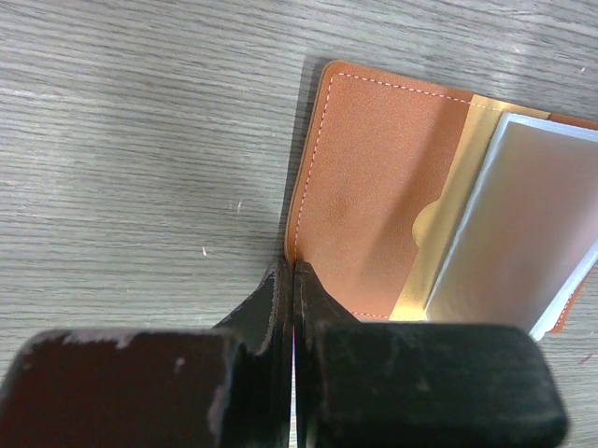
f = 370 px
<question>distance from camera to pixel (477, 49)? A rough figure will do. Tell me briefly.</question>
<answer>Estimated at 137 mm.</answer>
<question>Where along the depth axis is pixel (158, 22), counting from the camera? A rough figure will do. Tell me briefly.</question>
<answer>That's 110 mm.</answer>
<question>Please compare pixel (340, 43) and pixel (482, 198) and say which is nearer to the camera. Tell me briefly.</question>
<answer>Pixel (340, 43), by the look of it.</answer>
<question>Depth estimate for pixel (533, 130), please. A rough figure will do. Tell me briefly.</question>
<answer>Estimated at 135 mm.</answer>
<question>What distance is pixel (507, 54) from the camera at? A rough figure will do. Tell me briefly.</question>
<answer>The camera is 140 mm from pixel (507, 54).</answer>
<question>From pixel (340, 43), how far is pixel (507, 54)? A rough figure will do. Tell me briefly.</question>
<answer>It's about 68 mm.</answer>
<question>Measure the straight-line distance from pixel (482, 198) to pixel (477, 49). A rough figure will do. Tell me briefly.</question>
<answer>Around 58 mm, point to point.</answer>
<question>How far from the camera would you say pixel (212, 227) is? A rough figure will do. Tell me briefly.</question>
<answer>That's 139 mm.</answer>
